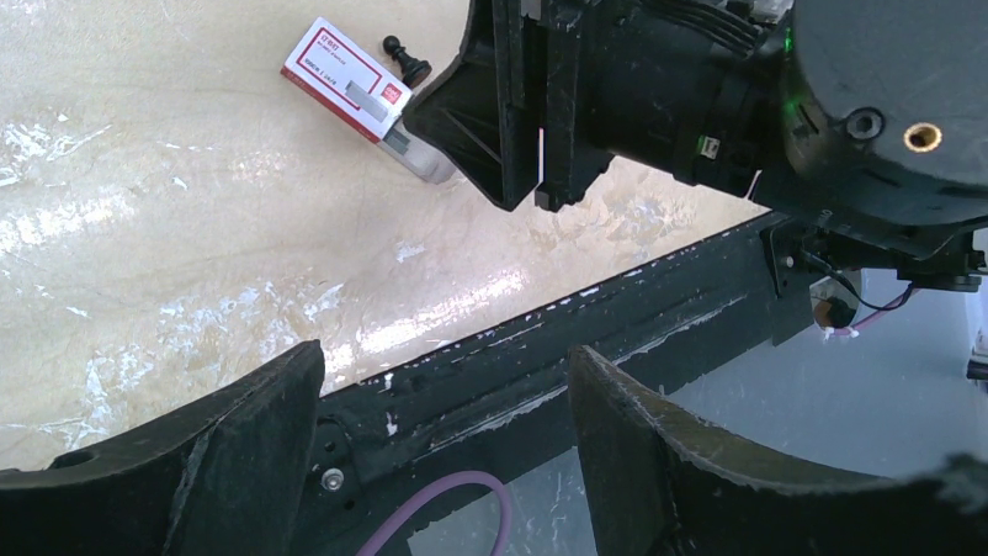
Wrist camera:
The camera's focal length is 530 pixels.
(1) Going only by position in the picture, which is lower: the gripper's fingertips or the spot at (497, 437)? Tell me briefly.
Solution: In the picture, the spot at (497, 437) appears lower than the gripper's fingertips.
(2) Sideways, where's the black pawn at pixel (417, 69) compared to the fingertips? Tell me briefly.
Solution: Around 2.6 centimetres left.
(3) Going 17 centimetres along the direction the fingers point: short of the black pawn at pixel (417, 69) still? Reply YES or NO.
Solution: YES
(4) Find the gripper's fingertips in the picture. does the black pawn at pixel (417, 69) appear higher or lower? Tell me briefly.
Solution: In the picture, the black pawn at pixel (417, 69) appears higher than the gripper's fingertips.
